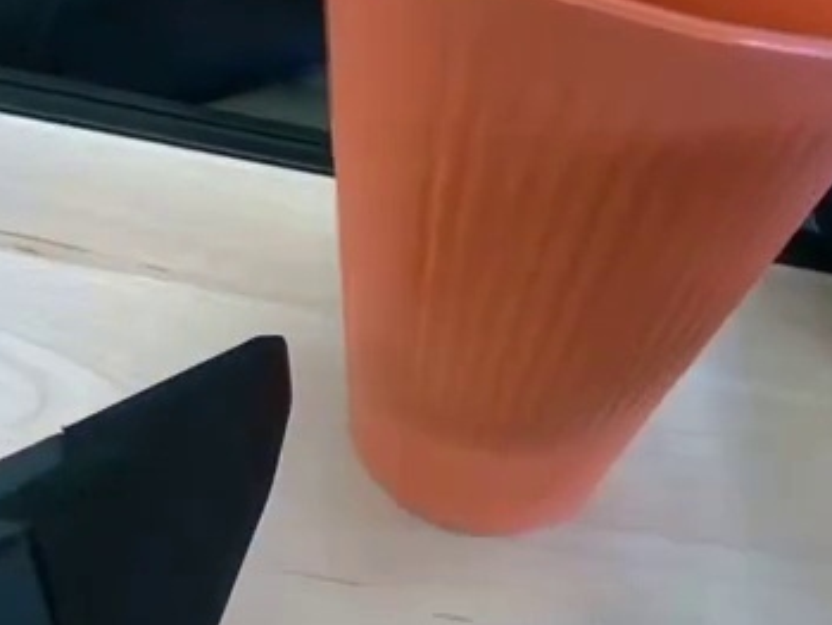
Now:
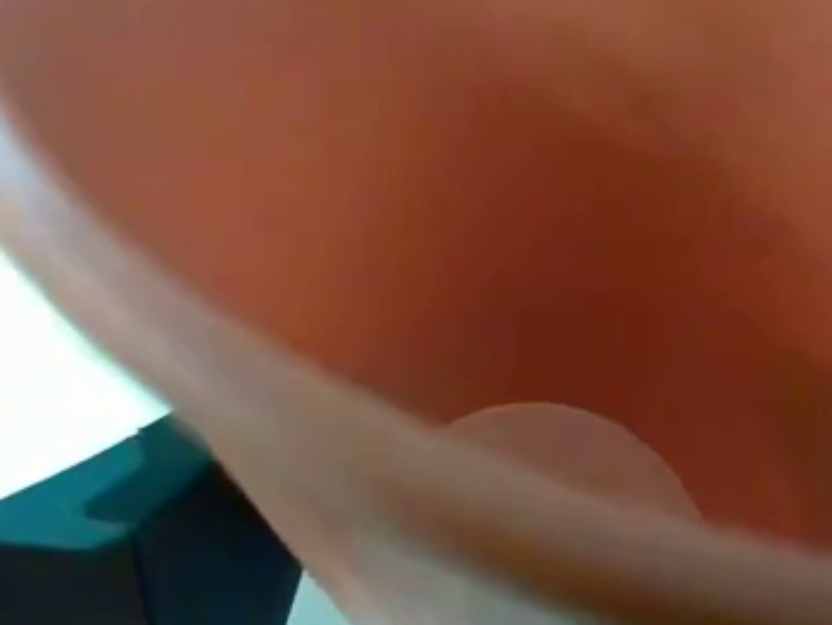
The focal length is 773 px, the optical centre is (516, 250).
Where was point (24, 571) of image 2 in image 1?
on the gripper
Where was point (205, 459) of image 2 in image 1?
on the gripper
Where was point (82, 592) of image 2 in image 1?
on the gripper
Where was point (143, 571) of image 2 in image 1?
on the gripper
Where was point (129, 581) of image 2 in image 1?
on the gripper
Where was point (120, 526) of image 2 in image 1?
on the gripper
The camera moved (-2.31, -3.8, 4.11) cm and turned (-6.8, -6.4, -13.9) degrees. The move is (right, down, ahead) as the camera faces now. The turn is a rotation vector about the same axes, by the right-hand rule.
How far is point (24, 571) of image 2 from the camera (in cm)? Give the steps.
Match in image 1: it moves with the camera, so can't triangulate
Estimated depth ≈ 4.6 cm
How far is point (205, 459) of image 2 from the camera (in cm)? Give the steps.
Match in image 1: it moves with the camera, so can't triangulate
Estimated depth ≈ 6.8 cm
